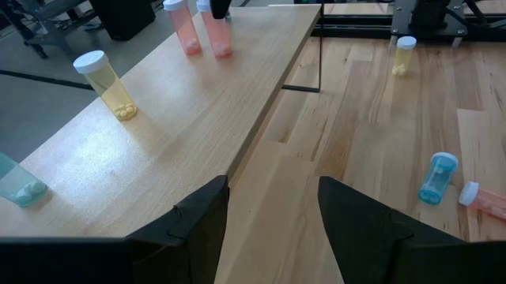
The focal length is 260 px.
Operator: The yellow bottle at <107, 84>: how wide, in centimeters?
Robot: 2.3 centimeters, roughly.
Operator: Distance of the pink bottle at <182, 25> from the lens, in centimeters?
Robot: About 30.0 centimeters.
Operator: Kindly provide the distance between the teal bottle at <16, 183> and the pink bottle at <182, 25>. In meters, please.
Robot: That's roughly 0.222 meters.
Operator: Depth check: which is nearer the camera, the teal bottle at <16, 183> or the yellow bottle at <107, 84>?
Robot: The teal bottle is nearer.
